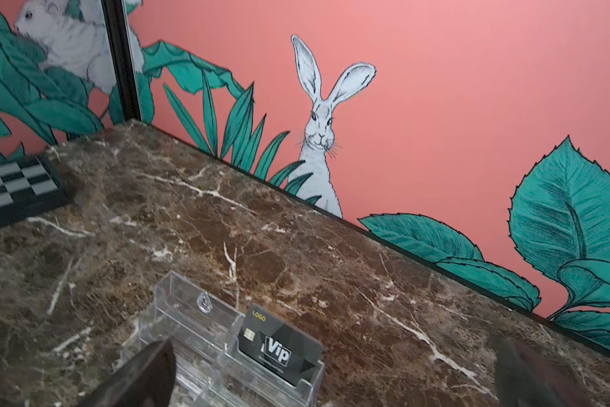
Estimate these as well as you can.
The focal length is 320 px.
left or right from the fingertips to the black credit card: Left.
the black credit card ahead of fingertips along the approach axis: 15.1 cm.
